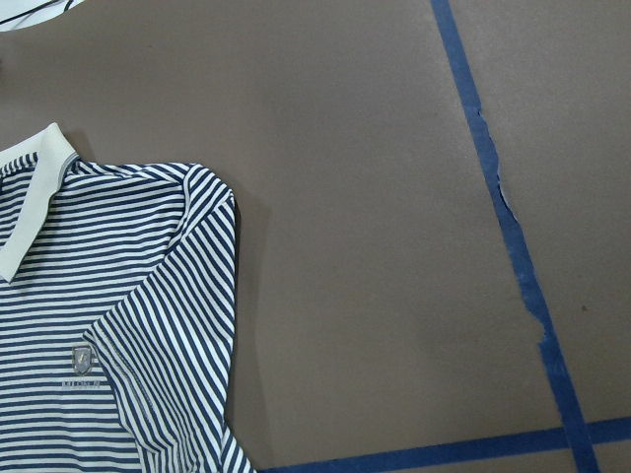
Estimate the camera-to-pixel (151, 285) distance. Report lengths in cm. 31.9
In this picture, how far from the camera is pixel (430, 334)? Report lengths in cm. 25.2
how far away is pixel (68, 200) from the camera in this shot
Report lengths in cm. 35.6
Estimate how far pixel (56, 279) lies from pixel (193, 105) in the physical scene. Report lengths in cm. 17.1
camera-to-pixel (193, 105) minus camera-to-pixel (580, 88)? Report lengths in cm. 9.2
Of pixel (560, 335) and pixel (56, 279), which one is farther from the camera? pixel (56, 279)
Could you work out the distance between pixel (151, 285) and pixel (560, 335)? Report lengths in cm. 25.5
